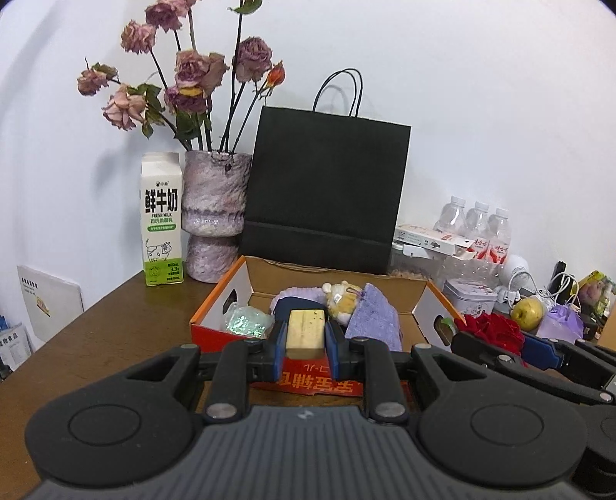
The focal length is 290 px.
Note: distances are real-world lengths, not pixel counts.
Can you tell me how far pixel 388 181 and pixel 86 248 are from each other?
0.782m

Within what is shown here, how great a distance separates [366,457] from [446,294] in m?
0.536

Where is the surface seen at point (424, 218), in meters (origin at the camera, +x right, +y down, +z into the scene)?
(0.250, -0.079, 0.571)

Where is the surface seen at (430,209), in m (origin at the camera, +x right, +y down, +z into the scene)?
(0.262, -0.100, 0.564)

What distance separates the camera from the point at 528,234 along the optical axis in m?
0.557

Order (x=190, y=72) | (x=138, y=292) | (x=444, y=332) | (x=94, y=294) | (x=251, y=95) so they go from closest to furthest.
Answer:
(x=190, y=72) < (x=444, y=332) < (x=138, y=292) < (x=251, y=95) < (x=94, y=294)

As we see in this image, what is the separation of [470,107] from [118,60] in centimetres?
84.7

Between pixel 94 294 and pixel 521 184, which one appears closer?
pixel 521 184

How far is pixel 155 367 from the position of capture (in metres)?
0.078

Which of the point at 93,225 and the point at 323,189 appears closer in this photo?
the point at 323,189

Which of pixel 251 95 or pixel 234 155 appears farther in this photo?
pixel 251 95

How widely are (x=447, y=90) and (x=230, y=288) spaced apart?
22.64 inches

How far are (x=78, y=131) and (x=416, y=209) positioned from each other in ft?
2.880

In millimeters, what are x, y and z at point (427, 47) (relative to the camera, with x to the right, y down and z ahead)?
(260, -449, 455)

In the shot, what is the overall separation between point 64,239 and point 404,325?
918 mm

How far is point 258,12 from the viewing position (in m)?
0.451

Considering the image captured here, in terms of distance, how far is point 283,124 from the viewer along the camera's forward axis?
0.435m

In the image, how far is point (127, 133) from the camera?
1.779 feet

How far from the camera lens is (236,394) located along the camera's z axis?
66mm

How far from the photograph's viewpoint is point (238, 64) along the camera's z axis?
0.338 metres

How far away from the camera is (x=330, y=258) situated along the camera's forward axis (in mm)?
485

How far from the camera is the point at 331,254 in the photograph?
0.483 m

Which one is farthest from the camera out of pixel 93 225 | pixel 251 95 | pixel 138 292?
pixel 93 225
